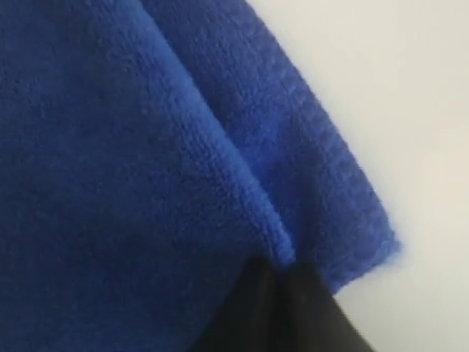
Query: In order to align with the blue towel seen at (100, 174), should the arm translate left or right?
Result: Left.
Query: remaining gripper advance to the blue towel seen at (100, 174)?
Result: Around 1.7cm.
